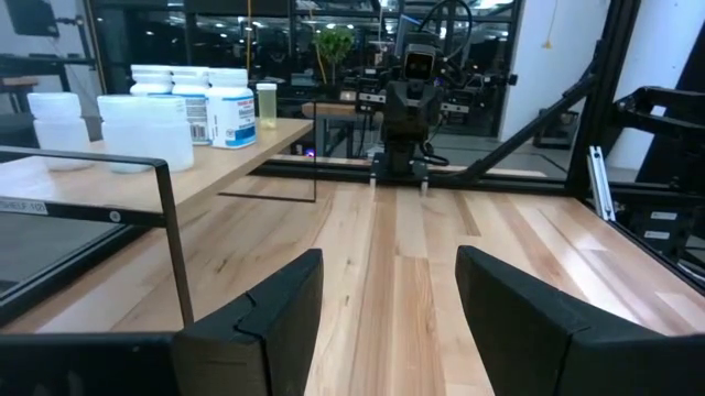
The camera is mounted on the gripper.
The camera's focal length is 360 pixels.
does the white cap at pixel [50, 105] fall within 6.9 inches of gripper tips No
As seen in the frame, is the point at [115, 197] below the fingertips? No
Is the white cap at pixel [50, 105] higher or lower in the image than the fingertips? Higher
